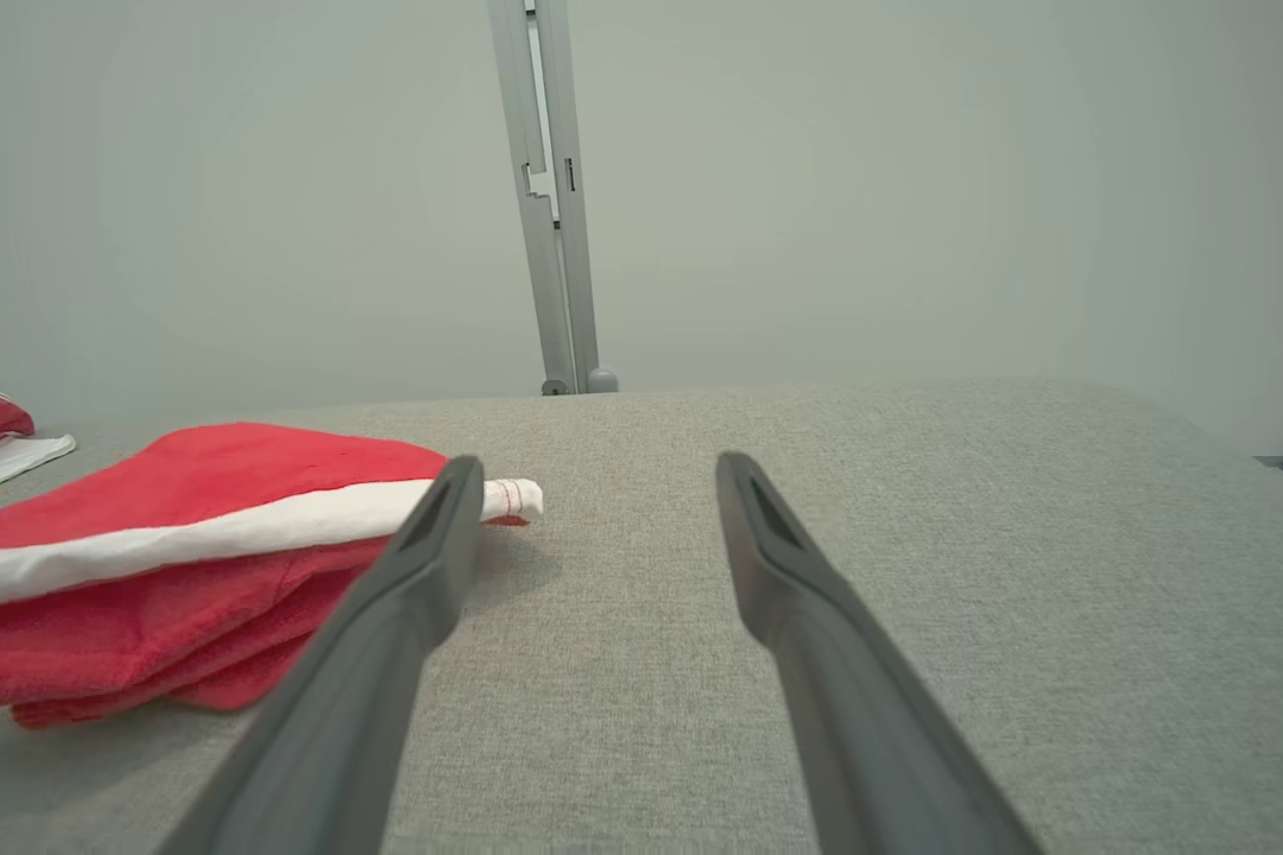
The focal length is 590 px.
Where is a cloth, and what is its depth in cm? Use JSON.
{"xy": [253, 508], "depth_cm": 21.2}
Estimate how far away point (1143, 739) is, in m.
0.182
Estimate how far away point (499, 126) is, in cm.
64.5
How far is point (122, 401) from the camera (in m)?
0.861
